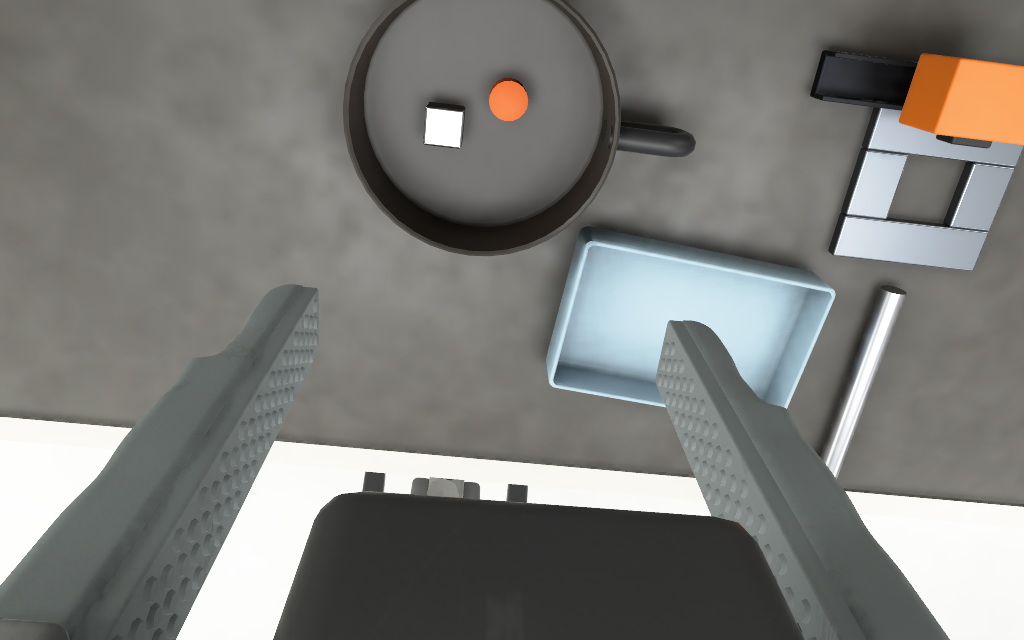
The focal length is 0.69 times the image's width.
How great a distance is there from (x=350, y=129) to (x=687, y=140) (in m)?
0.248

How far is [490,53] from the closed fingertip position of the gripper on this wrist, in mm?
439

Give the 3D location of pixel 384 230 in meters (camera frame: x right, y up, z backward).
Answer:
(-0.110, 0.078, -0.615)

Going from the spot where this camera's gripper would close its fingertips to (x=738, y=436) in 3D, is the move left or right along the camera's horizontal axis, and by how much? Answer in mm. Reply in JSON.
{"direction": "right", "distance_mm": 44}

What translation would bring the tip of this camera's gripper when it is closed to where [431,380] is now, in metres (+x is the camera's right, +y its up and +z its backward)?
(-0.072, -0.054, -0.509)

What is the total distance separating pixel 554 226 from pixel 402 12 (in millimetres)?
199

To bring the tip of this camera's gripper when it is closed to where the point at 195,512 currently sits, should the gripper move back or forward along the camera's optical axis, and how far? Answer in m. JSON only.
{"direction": "back", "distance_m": 0.072}

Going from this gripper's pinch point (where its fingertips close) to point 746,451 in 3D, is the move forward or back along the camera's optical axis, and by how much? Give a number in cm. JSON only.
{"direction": "back", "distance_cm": 5.0}

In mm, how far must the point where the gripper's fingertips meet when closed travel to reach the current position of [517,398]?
524

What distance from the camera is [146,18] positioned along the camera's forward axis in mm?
543

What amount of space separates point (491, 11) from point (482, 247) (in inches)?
7.04

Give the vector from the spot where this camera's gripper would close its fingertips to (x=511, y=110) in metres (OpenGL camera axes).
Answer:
(0.004, 0.164, -0.376)

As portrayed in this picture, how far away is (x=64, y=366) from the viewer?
2.177ft

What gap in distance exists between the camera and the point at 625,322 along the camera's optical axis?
25.67 inches

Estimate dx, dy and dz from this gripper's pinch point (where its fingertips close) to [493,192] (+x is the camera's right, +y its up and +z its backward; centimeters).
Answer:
(-1.1, 11.1, -43.0)

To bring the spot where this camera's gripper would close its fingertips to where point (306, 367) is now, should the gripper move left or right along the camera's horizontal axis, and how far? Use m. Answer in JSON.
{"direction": "left", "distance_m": 0.041}

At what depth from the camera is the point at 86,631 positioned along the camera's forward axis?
0.074 metres

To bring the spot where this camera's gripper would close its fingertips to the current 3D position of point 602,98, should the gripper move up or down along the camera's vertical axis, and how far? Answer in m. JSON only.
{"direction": "up", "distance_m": 0.181}

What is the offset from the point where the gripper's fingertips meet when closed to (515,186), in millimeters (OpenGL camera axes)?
(8, 116, -428)

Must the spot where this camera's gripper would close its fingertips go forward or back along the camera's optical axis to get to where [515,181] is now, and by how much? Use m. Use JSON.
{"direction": "forward", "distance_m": 0.426}
